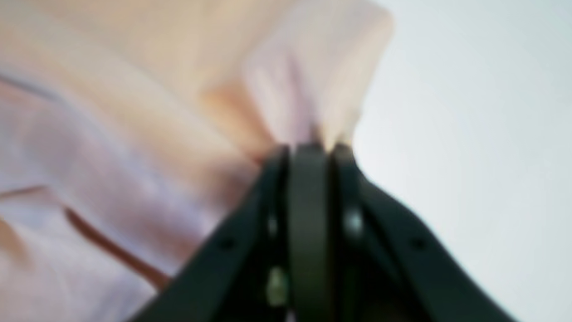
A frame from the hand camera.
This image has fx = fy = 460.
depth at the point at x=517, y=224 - 23.7 cm.
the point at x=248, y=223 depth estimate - 9.1 cm.
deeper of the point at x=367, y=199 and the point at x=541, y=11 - The point at x=541, y=11.
